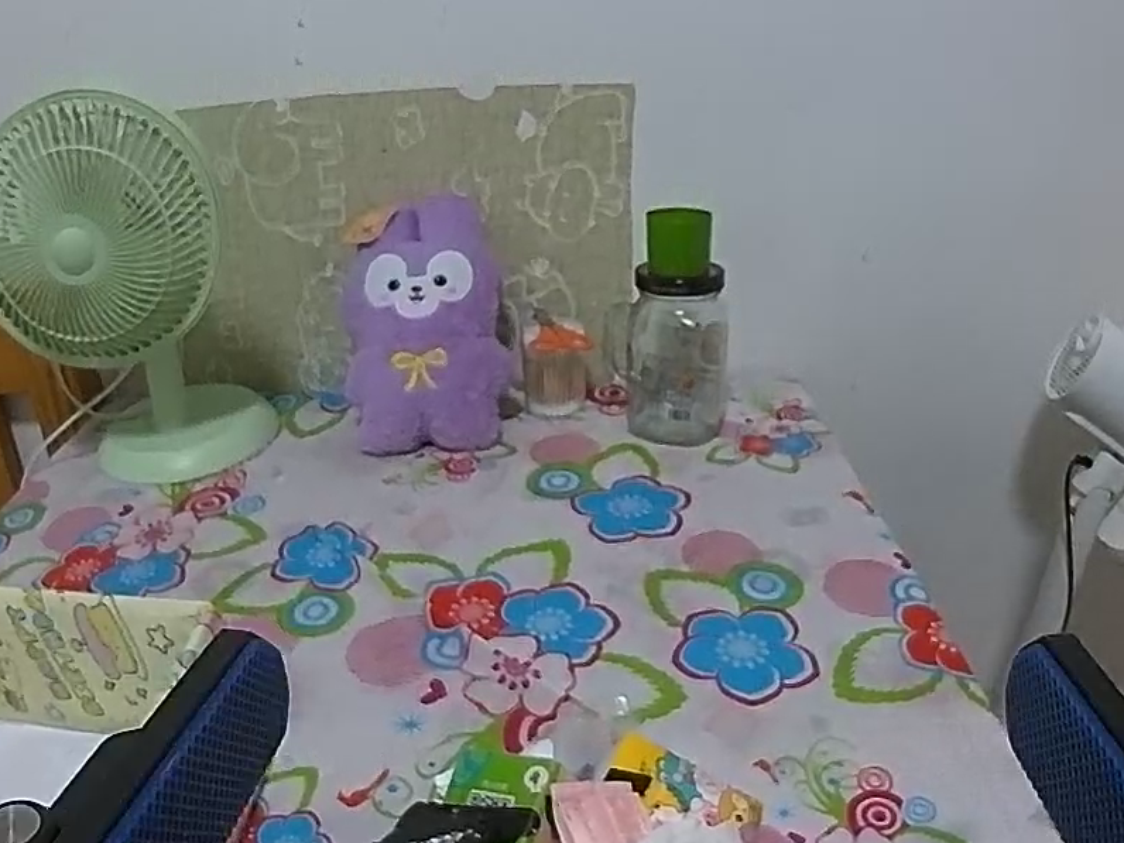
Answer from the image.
The purple plush toy @ column 427, row 376 reaches the green desk fan @ column 89, row 216 after moving, by the camera's directions, 216 mm to the left, 110 mm up and 165 mm back.
The way the purple plush toy @ column 427, row 376 must go, vertically in the frame, to land at the green lid @ column 678, row 236 is up.
Carrying the green desk fan @ column 89, row 216 to the green lid @ column 678, row 236 means a horizontal move to the right in the frame.
